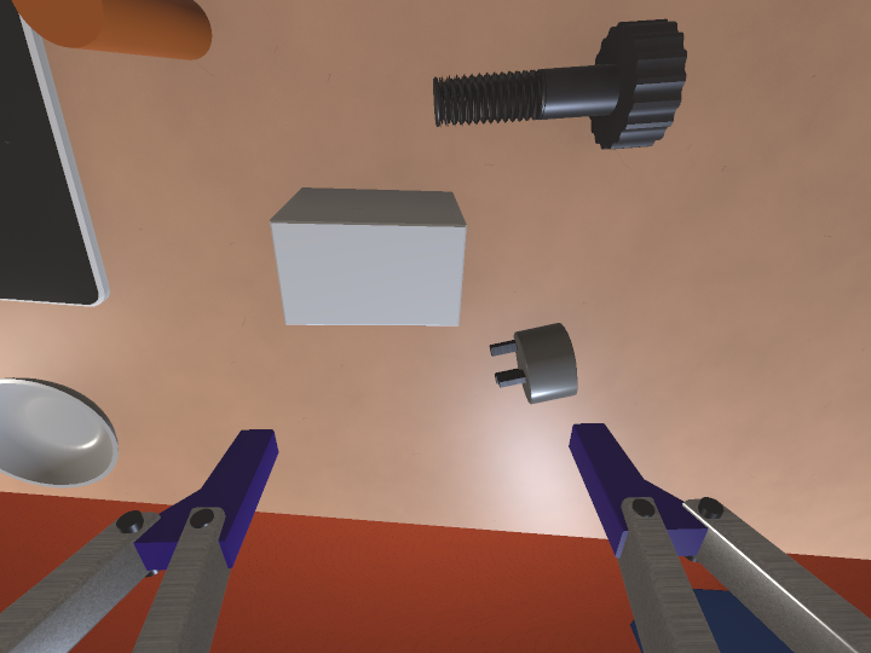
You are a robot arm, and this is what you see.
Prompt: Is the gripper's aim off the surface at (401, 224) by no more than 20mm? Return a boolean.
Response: False

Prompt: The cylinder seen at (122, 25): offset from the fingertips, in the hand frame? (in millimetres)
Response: 89mm to the left; 105mm up; 66mm forward

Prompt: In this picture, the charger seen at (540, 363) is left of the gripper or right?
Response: Right

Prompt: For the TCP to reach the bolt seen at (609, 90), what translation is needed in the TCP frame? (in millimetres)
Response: 77mm to the right; 89mm up; 106mm forward

